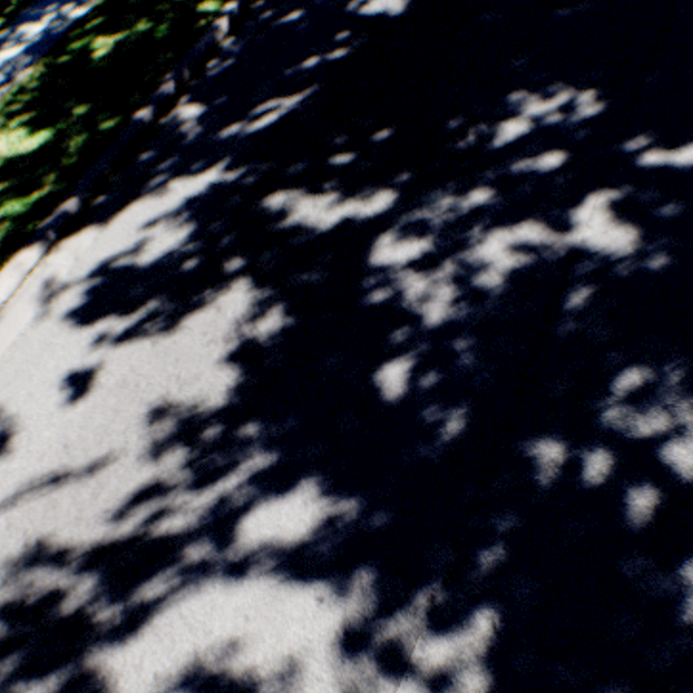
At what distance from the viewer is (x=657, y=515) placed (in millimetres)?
3033

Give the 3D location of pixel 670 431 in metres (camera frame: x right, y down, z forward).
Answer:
(1.84, 0.48, 3.27)

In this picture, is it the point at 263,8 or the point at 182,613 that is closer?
the point at 182,613

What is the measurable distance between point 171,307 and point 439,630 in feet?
10.6

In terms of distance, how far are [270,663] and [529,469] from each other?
1.79 meters

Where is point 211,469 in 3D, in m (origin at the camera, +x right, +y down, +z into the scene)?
(-0.87, 0.82, 4.01)

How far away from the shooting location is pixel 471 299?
4209 mm

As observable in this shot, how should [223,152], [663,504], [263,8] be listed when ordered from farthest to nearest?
[263,8] > [223,152] > [663,504]

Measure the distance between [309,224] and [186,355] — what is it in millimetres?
1422

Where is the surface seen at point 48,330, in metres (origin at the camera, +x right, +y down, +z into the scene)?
(-2.38, -0.09, 5.26)

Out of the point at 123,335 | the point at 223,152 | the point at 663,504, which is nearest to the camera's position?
the point at 663,504

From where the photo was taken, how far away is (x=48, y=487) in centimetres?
432

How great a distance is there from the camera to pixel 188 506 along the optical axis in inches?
154

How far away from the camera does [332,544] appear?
3474 mm

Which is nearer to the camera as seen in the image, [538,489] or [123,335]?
[538,489]

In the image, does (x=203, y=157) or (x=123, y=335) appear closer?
(x=123, y=335)

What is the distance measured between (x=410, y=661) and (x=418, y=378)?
173 cm

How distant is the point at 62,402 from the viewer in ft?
15.6

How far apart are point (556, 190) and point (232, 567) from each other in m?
3.46

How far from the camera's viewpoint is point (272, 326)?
4.59 m

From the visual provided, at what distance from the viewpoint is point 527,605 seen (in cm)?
296

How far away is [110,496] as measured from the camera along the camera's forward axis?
13.5ft

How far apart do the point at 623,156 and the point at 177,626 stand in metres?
4.42
